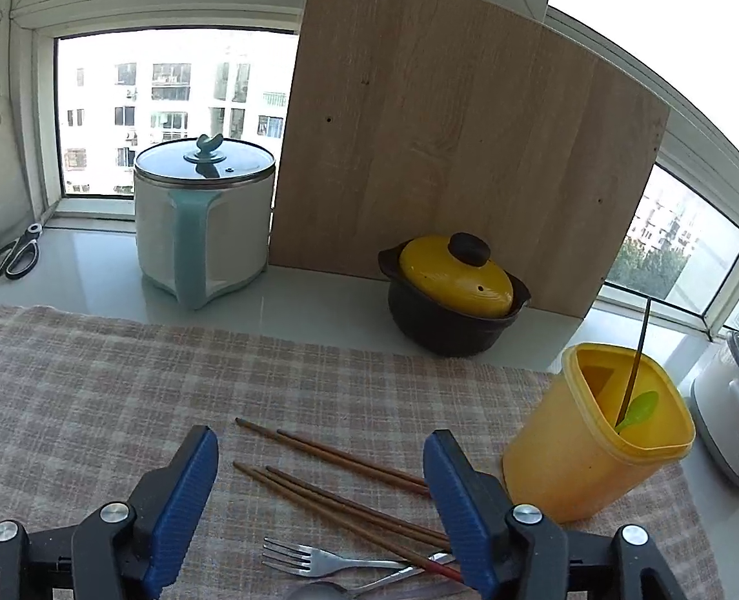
[request] What depth would a depth sensor at the camera report for the spot at pixel (329, 557)?
(1) 50 cm
(2) 24 cm
[reply] 2
[request] Which is the more distant of the spot at pixel (136, 504) and the spot at pixel (68, 129)?
(1) the spot at pixel (68, 129)
(2) the spot at pixel (136, 504)
[reply] 1
[request] Report the depth value at the spot at pixel (323, 499).
(1) 28 cm
(2) 50 cm
[reply] 1
[request] Give me the depth of the spot at pixel (37, 178).
(1) 45 cm
(2) 69 cm
(3) 30 cm
[reply] 1
